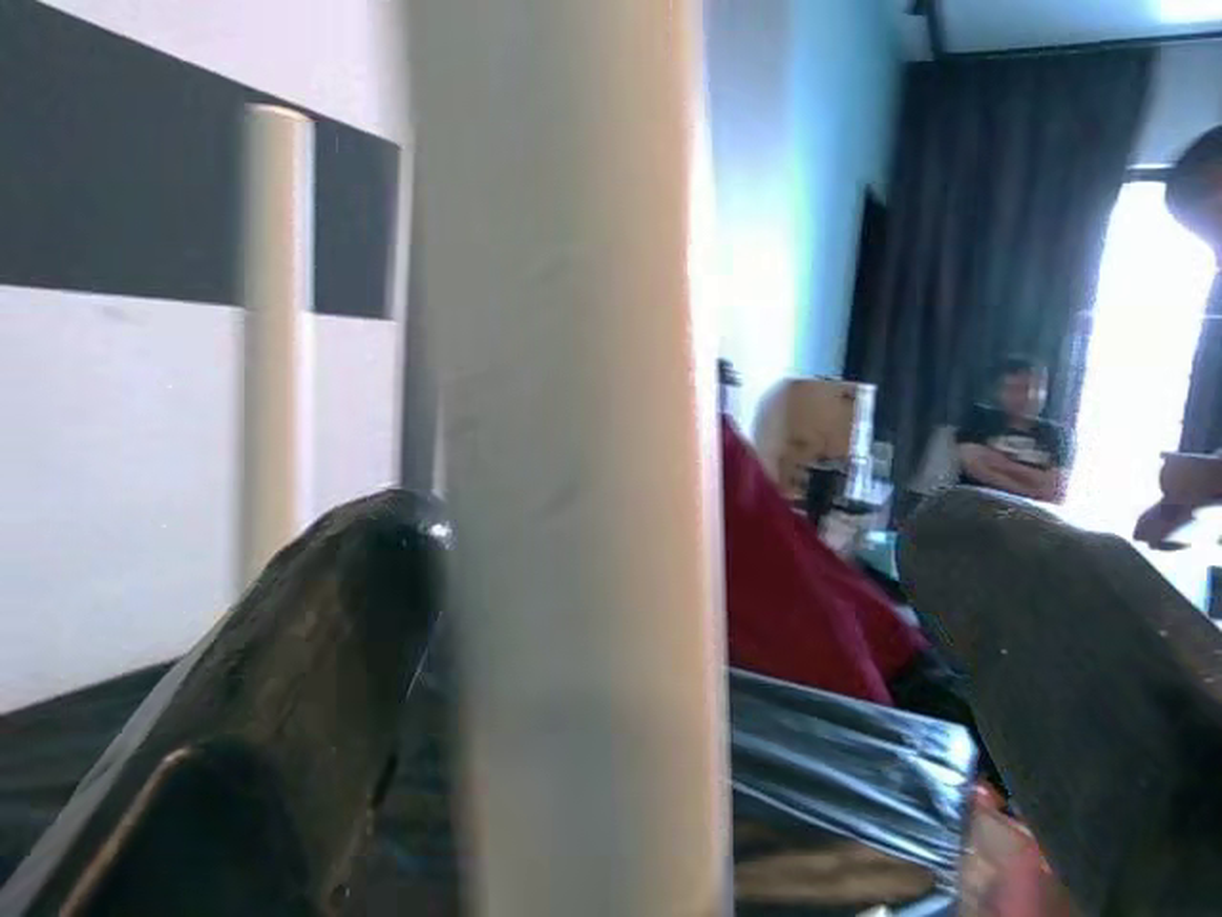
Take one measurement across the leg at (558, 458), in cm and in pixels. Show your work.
True span: about 2.8 cm
Endpoints: (445, 464), (712, 450)
Span in pixels = sqrt((712 - 445)^2 + (464 - 450)^2) = 267 px
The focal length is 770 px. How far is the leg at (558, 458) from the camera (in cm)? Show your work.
Depth = focal length * true span / span in pixels = 770 * 2.8 / 267 = 8.1 cm
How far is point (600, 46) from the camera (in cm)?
6.9
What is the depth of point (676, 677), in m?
0.078
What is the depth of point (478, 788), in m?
0.078
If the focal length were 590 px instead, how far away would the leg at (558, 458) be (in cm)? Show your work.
Depth = focal length * true span / span in pixels = 590 * 2.8 / 267 = 6.2 cm
